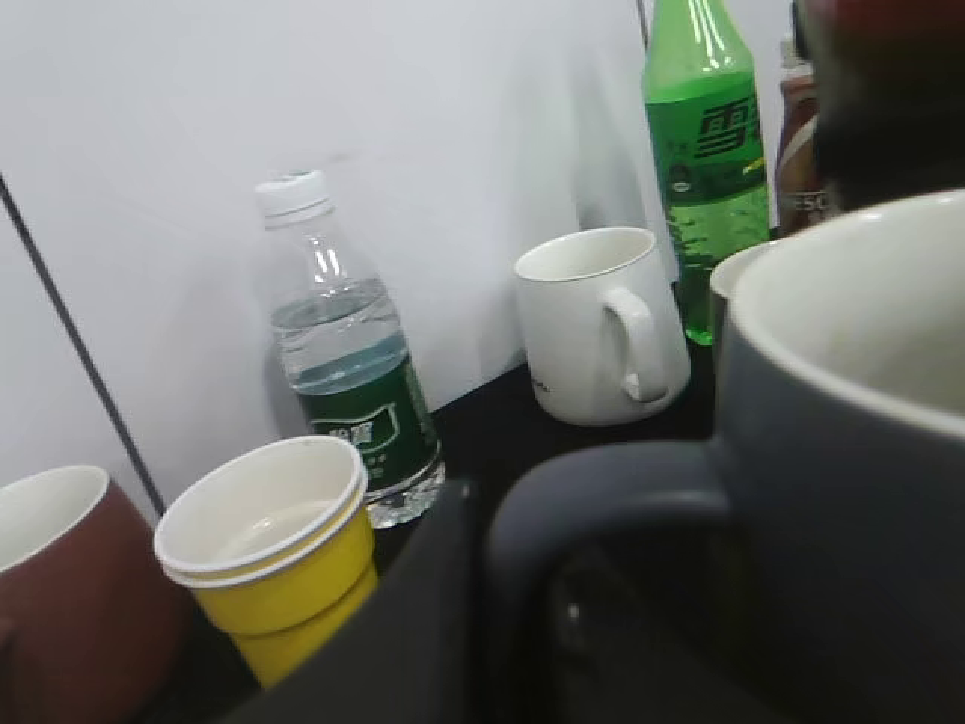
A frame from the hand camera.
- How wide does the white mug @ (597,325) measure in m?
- 0.082 metres
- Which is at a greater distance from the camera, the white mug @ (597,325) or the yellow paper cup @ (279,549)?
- the white mug
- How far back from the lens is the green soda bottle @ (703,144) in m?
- 0.392 metres
